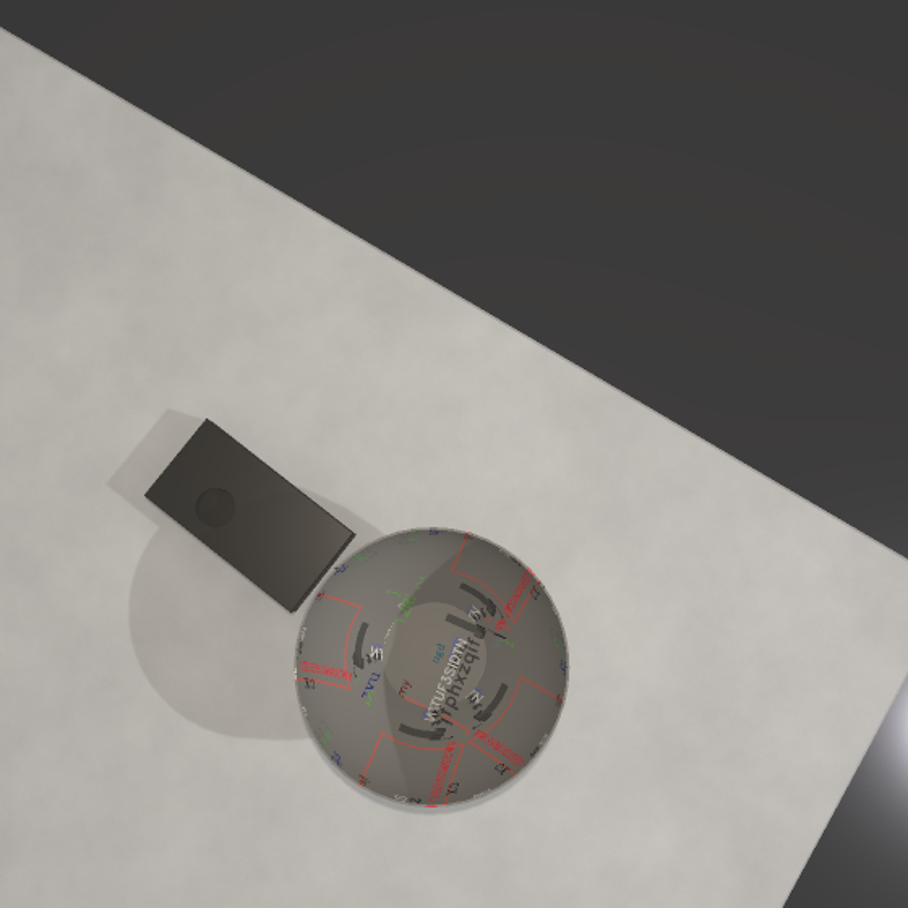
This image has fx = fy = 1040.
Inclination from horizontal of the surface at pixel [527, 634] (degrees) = 58
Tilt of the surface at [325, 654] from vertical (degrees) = 28
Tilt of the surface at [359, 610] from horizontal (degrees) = 56
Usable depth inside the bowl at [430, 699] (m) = 0.07
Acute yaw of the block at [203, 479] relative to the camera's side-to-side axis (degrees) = 38
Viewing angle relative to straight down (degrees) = 7
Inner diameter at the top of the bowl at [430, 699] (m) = 0.14
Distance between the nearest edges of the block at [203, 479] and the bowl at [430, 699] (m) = 0.03
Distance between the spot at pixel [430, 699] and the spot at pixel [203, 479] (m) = 0.19
